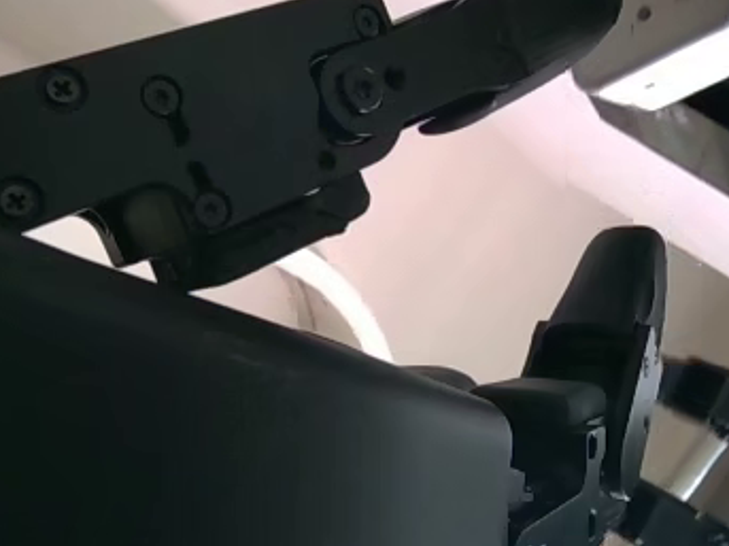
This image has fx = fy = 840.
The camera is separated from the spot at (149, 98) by 8.4 centimeters.
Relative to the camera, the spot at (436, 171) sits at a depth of 116.8 centimeters.
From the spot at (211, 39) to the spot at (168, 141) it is 1.2 centimeters.
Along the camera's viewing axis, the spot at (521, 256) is 130.6 centimeters out.
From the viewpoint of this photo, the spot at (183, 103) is 8.6 centimeters away.
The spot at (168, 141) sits 8.6 centimeters from the camera.
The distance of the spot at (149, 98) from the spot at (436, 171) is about 109.8 centimeters.
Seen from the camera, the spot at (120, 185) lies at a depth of 8.4 centimeters.
